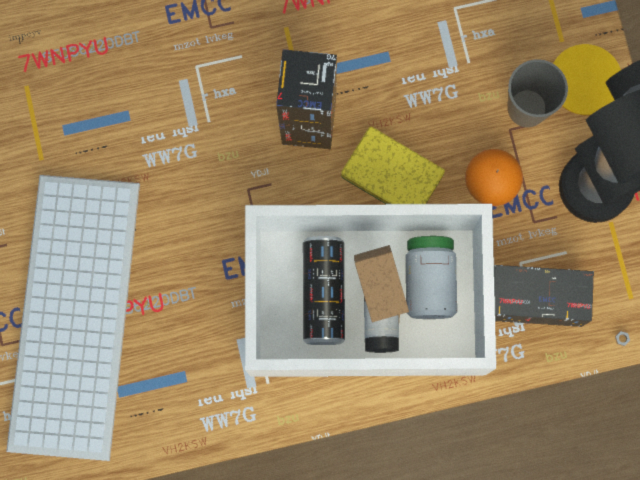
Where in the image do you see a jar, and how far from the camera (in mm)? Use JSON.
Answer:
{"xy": [431, 277], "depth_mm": 1789}

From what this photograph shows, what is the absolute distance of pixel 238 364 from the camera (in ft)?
6.038

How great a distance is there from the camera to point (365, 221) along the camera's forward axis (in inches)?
70.59

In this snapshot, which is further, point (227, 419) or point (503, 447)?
point (503, 447)

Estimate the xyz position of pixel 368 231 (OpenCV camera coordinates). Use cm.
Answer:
(6.3, -1.1, 186.4)

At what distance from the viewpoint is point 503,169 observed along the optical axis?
5.940 feet

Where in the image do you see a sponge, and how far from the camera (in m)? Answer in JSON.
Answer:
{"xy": [391, 171], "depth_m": 1.853}

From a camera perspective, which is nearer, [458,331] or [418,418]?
[458,331]

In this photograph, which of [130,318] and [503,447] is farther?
[503,447]

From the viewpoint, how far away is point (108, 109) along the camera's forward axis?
189.5 centimetres

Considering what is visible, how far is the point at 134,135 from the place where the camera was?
1.890 meters

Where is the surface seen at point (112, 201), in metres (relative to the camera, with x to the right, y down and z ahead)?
(-0.269, -0.050, 1.861)

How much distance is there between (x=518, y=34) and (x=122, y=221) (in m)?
0.578

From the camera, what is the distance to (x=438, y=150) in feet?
6.180

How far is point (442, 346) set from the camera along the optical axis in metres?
1.839

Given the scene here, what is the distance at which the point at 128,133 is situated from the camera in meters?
1.890

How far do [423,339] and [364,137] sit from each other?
0.271m

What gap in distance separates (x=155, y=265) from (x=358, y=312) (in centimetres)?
27.0

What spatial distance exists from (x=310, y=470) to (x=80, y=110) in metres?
1.090
